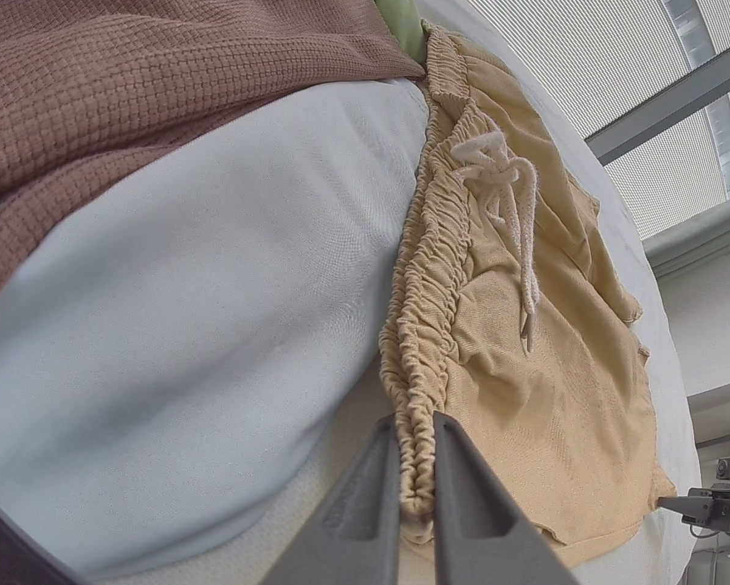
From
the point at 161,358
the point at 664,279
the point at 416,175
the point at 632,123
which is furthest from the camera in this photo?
the point at 664,279

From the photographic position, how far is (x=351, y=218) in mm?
101

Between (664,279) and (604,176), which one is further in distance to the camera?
(664,279)

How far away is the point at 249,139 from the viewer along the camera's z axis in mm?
73

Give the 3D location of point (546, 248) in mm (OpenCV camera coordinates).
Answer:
(127, -29, 197)

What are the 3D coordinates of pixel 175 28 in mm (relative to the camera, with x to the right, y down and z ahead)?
(-57, -71, 64)

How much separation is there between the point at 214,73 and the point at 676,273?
2322 millimetres

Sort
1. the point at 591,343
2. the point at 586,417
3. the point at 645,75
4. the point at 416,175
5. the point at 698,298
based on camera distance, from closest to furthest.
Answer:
1. the point at 416,175
2. the point at 586,417
3. the point at 591,343
4. the point at 645,75
5. the point at 698,298

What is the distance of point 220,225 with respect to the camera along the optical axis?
69 millimetres

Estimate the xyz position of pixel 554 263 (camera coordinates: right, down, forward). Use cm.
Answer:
(13.5, -1.9, 20.0)

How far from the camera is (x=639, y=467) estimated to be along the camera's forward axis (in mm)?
249

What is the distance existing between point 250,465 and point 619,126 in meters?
1.663

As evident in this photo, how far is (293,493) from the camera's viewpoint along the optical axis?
0.301 feet

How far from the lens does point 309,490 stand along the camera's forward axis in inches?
3.73

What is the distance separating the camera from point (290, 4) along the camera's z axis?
100 millimetres

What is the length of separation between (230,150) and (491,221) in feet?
0.383

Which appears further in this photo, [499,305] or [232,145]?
[499,305]

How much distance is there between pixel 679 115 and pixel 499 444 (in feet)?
5.258

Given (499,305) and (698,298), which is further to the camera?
(698,298)

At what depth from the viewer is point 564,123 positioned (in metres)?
0.772

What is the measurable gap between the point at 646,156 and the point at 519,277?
1604 mm

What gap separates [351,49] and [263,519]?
0.574ft

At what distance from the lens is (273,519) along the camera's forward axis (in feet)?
0.280
